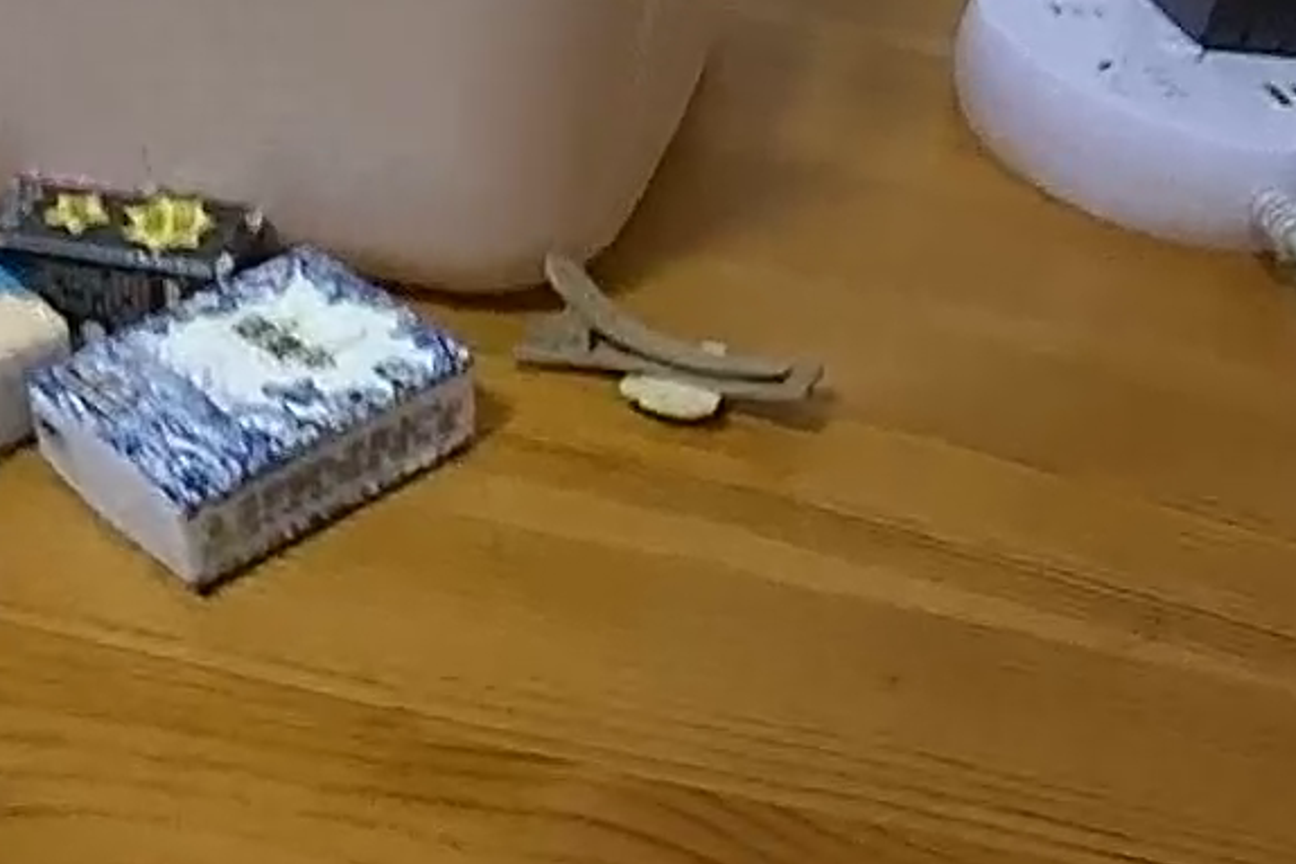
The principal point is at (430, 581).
In the camera's frame, with x right, y forward, z up, what is the (x, y, z) position of the round white power strip in centimetres?
=> (17.4, 36.4, 12.7)
position of the hair clip wrt camera, x right, y forward, z up, units centimetres?
=> (4.5, 31.3, 4.8)
